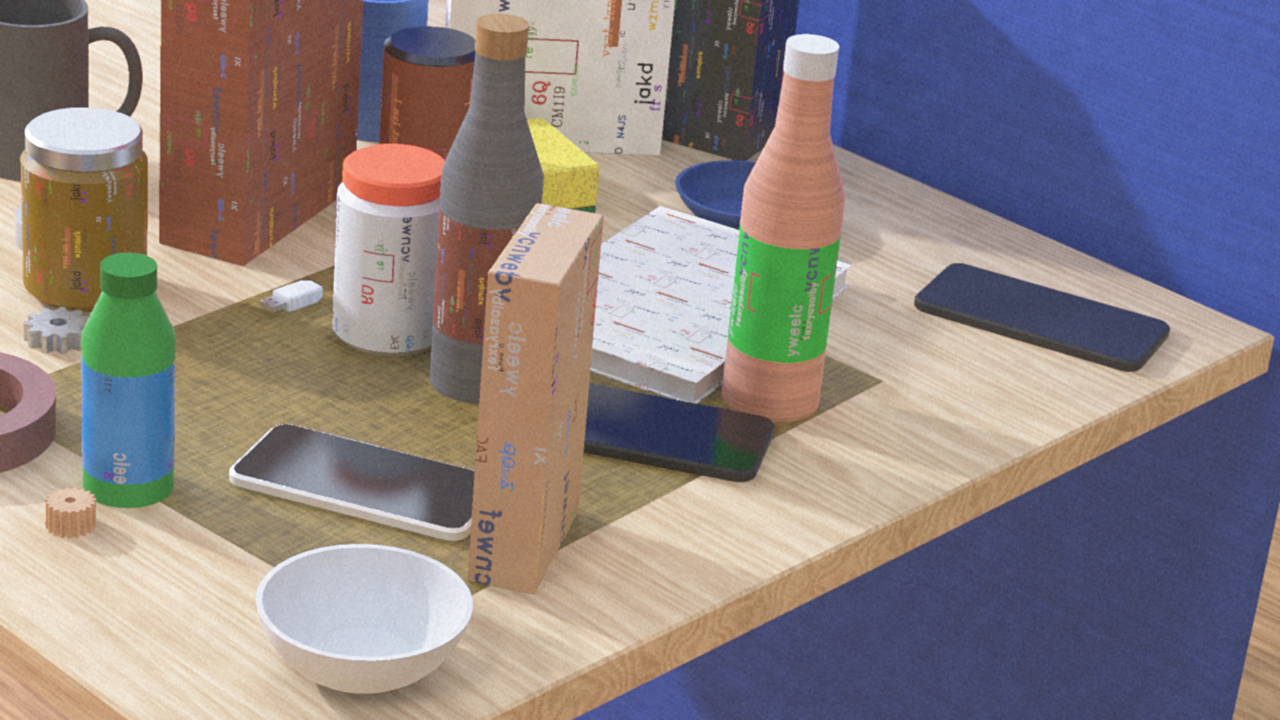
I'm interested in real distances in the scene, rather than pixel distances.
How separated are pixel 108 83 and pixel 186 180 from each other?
0.299 meters

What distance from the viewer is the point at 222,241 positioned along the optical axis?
1804 millimetres

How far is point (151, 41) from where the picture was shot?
7.040 ft

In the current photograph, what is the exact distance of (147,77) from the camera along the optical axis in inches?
81.89

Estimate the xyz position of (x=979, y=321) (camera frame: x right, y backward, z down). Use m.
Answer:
(0.221, -1.813, -0.025)

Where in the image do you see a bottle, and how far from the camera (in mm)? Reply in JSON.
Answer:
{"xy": [128, 388], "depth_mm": 1490}

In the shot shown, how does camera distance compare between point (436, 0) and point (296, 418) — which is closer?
point (296, 418)

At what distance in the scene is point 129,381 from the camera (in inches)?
58.60

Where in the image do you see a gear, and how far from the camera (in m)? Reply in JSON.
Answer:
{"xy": [70, 513], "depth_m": 1.485}

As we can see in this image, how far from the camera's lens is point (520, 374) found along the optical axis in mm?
1424

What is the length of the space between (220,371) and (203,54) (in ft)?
0.705

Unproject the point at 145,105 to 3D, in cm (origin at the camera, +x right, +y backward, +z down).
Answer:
(-36.1, -203.2, -18.6)

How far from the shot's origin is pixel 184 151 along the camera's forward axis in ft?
5.865

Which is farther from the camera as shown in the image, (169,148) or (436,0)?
(436,0)

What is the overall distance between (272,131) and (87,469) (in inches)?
13.68

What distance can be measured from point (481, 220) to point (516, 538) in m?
0.228

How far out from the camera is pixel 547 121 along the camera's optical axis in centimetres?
200.8

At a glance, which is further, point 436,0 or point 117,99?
point 436,0

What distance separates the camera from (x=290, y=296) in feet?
5.740
